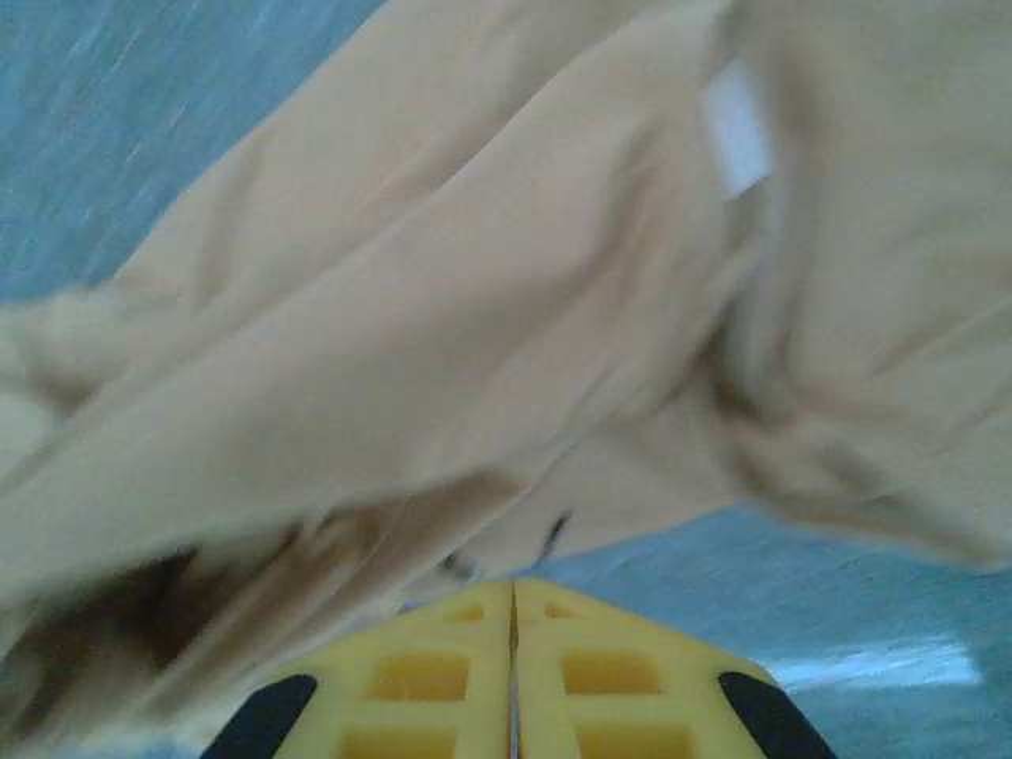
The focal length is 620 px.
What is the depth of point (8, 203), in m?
0.330
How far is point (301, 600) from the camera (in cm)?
21.8
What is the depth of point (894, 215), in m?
0.155
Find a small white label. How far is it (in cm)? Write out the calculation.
Position in the image: (736, 125)
Endpoints: (723, 69), (753, 184)
Size in the image = √((753 − 723)² + (184 − 69)²) = 119 px
Real size ≈ 3.1 cm
Distance from the camera = focal length × real size / size in the image = 620 × 3.1 / 119 = 16.2 cm
